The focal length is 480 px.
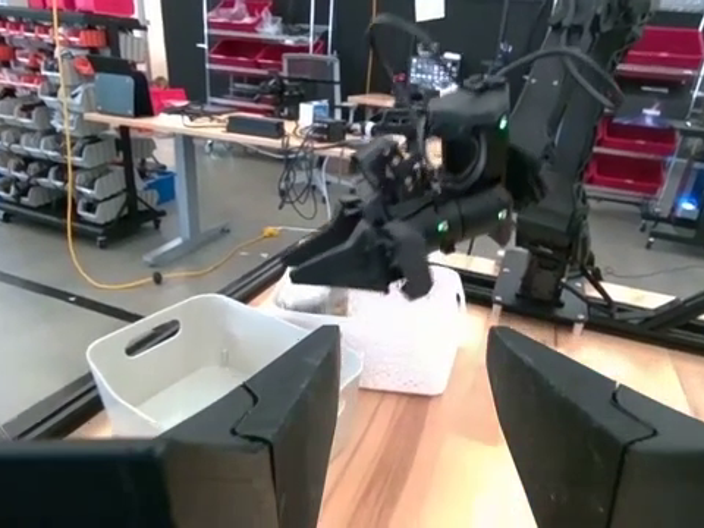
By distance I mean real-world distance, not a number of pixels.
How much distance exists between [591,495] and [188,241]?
307.5 cm

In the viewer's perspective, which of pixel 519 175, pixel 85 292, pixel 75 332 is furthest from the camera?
pixel 85 292

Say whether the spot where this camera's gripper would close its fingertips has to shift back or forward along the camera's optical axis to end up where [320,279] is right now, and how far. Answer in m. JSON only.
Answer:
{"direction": "forward", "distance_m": 0.275}

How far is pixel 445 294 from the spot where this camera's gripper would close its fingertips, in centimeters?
41.8

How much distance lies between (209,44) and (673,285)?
4.806m

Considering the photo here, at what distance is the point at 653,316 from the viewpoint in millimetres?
590

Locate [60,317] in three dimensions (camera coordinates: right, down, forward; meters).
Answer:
(-1.302, 0.240, 2.170)

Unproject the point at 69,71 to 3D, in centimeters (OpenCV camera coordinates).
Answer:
(-144.4, -98.8, 248.7)

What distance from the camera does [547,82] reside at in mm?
464

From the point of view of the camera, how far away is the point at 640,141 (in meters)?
3.891

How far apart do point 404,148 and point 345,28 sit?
478.9cm

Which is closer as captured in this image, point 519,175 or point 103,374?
point 103,374

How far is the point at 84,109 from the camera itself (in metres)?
2.490

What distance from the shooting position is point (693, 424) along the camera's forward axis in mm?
60

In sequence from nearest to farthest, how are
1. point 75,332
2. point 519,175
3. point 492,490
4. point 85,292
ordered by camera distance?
point 492,490 → point 519,175 → point 75,332 → point 85,292

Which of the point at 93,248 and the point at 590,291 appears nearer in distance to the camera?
the point at 590,291

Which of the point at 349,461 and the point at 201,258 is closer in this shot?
the point at 349,461

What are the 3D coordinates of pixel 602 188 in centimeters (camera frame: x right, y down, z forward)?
(224.9, -68.0, 415.6)

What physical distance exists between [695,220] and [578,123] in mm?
3807

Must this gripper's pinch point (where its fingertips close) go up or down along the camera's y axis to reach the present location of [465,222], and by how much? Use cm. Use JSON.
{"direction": "up", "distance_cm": 5.6}

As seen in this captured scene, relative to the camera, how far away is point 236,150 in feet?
17.597

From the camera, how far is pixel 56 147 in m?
2.756

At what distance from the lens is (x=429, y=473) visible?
0.387 metres

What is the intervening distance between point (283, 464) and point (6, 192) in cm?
374.1

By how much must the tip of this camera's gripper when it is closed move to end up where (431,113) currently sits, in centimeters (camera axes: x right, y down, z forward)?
(4.8, -13.9, 26.4)

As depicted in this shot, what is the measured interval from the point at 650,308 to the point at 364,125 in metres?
1.742

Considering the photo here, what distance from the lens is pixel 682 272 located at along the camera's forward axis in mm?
3089
